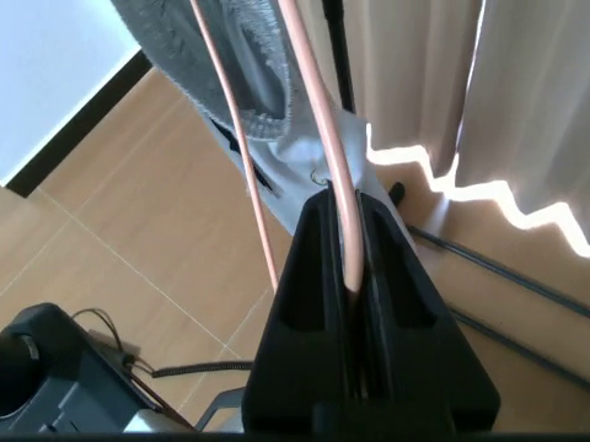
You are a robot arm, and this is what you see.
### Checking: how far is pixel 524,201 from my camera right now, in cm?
94.4

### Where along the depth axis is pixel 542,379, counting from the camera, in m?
0.834

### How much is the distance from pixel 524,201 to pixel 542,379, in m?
0.412

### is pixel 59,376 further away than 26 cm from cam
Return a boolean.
True

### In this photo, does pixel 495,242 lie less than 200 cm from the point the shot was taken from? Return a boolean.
True

